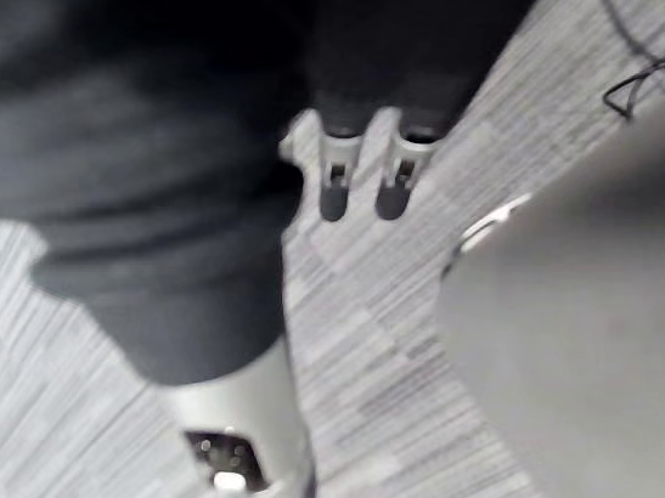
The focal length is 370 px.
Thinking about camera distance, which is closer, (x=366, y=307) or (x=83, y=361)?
(x=366, y=307)

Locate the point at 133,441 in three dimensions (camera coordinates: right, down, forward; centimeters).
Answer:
(-49.7, 48.1, 86.5)

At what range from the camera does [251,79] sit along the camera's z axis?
0.154 feet

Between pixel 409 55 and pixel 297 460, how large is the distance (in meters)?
0.085

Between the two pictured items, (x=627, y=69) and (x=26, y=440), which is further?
(x=26, y=440)

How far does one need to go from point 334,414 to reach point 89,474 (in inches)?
30.91

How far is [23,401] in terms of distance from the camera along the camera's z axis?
1013mm

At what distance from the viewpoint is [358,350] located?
0.657 m

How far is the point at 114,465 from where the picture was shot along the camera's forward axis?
89.5 centimetres

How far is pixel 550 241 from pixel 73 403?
1186mm

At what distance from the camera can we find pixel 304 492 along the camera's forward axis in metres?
0.066

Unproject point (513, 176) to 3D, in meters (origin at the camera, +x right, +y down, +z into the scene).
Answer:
(0.256, -0.101, 0.561)

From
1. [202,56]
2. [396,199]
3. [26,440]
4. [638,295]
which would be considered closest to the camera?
[202,56]

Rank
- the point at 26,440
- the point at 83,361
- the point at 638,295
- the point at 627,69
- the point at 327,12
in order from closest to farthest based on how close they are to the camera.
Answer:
1. the point at 327,12
2. the point at 638,295
3. the point at 627,69
4. the point at 83,361
5. the point at 26,440

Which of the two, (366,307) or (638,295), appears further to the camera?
(366,307)

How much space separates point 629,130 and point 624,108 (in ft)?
1.510

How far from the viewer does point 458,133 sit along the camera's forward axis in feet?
1.910

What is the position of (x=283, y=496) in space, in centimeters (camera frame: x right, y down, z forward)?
(-0.8, 4.2, 6.0)

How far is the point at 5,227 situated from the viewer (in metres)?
0.974

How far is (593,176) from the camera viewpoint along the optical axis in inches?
5.86

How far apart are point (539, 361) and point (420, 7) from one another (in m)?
0.120

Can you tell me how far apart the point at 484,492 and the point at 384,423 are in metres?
0.182

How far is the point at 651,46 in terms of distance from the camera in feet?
1.667
